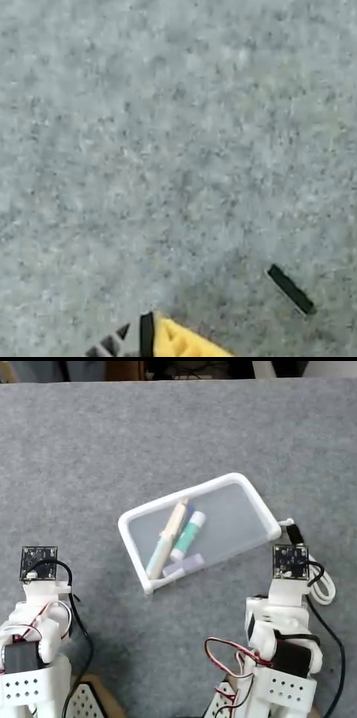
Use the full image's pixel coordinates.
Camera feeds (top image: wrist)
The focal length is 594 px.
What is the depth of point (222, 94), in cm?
13.7
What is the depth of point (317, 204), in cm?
13.3
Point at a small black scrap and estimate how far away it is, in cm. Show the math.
Pixel: (291, 289)
Opposite edges: (270, 267), (313, 312)
Apparent span = √((313 − 270)² + (312 − 267)²) = 62 px
True span ≈ 1.4 cm
Depth = focal length × true span / apparent span = 594 × 1.4 / 62 = 13.4 cm
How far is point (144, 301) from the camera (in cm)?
13.4
